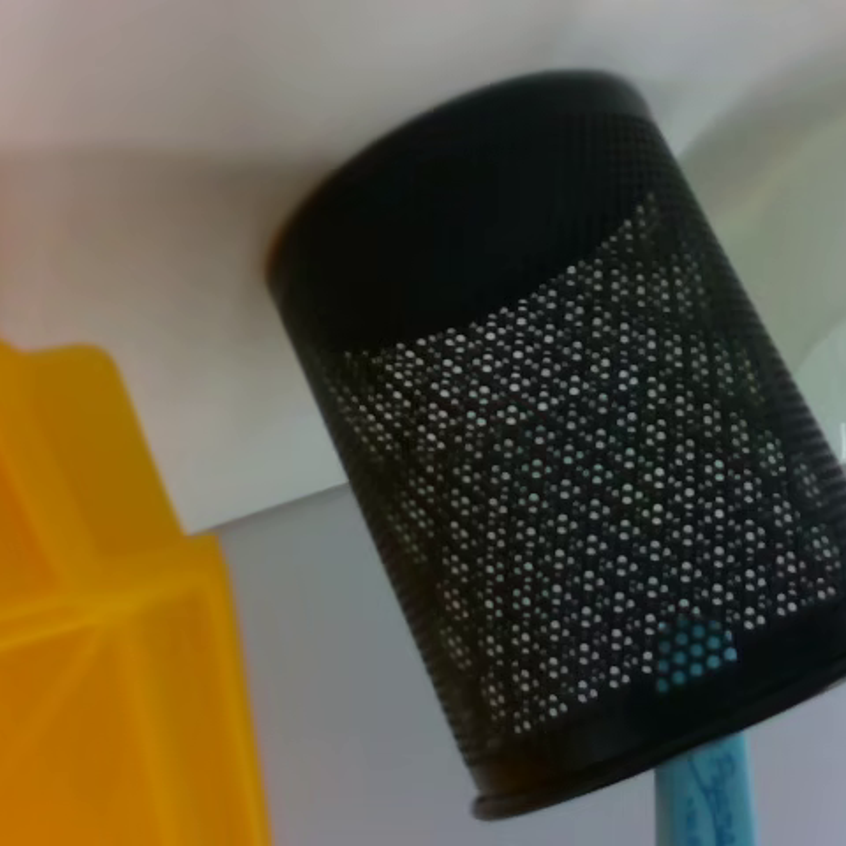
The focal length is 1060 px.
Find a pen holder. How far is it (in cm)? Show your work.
Location: (593, 443)
Endpoints: (383, 138), (716, 741)
Span in the image = √((716 - 383)² + (741 - 138)²) = 689 px
True span ≈ 10.3 cm
Distance = focal length · true span / span in the image = 1060 · 10.3 / 689 = 15.8 cm
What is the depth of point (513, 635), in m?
0.159
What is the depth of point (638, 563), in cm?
15.3
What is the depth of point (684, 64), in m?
0.191
